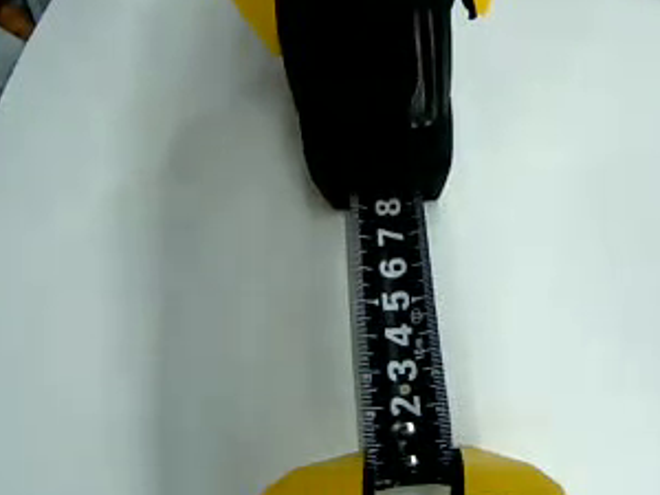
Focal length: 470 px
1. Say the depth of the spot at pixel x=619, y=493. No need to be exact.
0.10 meters
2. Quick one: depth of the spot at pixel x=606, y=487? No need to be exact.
0.10 meters
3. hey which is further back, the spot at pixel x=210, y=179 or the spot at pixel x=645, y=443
the spot at pixel x=210, y=179
